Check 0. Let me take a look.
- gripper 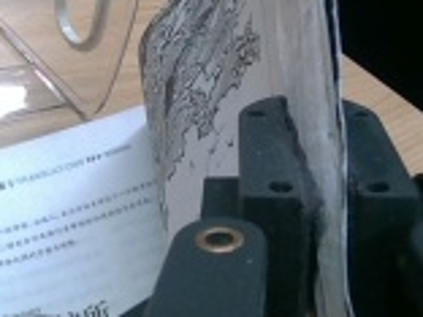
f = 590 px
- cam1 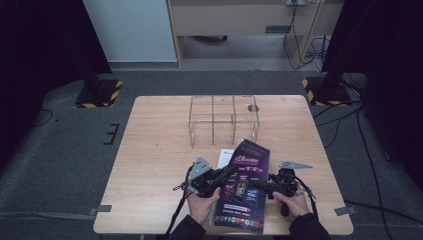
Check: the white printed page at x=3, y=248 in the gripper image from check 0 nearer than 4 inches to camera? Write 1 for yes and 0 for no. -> 0
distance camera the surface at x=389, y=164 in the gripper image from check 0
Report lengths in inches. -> 3.3 inches, roughly.
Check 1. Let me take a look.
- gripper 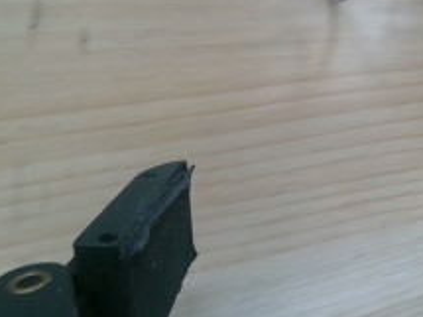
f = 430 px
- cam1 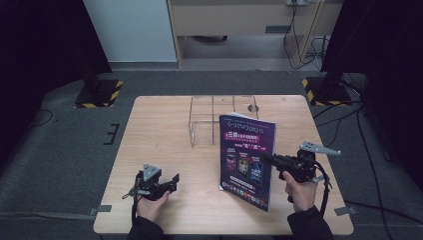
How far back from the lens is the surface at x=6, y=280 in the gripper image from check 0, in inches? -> Close to 8.9 inches.
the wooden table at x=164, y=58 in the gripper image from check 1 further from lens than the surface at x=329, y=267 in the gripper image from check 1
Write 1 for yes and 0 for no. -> 1
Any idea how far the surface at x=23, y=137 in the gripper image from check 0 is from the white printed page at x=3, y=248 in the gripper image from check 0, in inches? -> ~3.0 inches
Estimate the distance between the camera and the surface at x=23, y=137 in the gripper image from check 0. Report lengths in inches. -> Roughly 11.6 inches.
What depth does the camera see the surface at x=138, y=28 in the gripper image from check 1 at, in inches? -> That's 8.1 inches.
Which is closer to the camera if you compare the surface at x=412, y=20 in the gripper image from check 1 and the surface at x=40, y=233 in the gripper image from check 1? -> The closer one is the surface at x=40, y=233 in the gripper image from check 1.
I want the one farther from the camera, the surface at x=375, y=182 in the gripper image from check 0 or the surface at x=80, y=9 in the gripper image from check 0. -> The surface at x=80, y=9 in the gripper image from check 0 sits farther back.
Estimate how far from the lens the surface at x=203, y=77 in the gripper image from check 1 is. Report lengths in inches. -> I'd estimate 7.4 inches.
